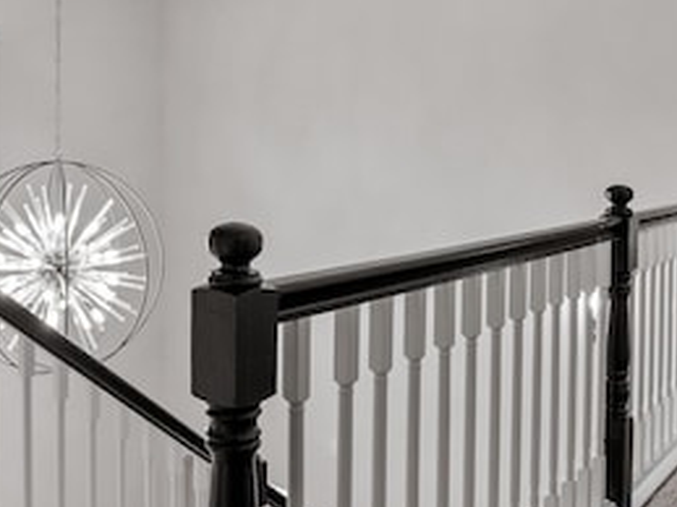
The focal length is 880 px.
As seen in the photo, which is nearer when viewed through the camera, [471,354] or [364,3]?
[471,354]

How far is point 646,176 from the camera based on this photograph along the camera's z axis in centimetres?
437

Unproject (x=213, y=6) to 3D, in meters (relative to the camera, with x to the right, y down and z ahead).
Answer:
(-0.86, -1.70, 5.83)

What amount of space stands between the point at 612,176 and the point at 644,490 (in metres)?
2.04

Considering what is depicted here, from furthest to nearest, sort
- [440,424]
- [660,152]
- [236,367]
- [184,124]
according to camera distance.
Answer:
[184,124], [660,152], [440,424], [236,367]

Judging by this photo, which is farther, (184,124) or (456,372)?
(184,124)

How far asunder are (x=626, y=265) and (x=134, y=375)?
4.21 m

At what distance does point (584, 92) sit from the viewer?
4.49 m

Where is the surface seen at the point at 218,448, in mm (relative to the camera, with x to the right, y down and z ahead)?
(-166, 259, 1227)

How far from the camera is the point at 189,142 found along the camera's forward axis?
19.9 feet

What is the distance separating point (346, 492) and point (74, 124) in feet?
15.0

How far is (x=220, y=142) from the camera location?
19.3 feet

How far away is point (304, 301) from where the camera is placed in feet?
4.29

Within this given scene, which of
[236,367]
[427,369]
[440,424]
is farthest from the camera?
[427,369]

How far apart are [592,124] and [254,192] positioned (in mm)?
2248

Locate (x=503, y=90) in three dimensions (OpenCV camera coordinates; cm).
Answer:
(88, -89, 473)

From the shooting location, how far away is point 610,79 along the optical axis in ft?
14.5

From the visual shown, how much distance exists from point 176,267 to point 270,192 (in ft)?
3.32

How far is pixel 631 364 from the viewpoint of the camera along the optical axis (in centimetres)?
267

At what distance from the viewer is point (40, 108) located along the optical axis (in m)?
5.32

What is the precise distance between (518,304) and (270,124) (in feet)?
12.7

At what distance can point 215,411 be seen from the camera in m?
1.22

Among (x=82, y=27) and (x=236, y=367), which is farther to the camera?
(x=82, y=27)
